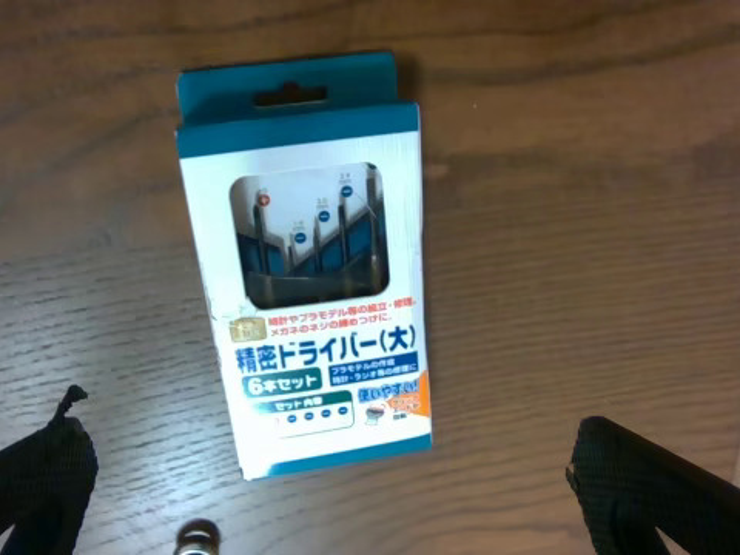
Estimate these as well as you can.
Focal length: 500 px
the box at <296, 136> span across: 7.3 centimeters
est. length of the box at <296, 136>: 14.7 centimeters
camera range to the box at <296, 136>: 15.5 centimeters
